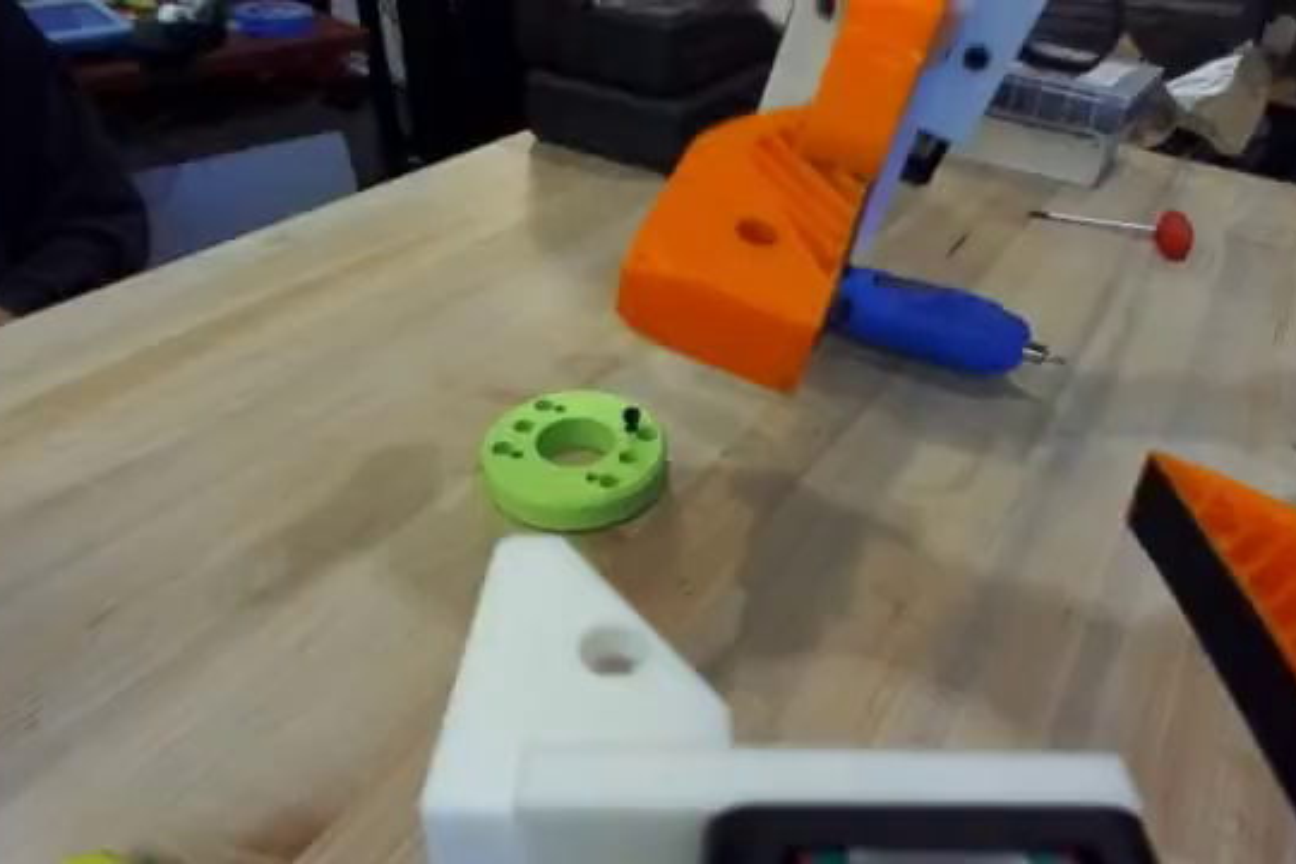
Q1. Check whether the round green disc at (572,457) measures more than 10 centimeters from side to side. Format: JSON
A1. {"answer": false}

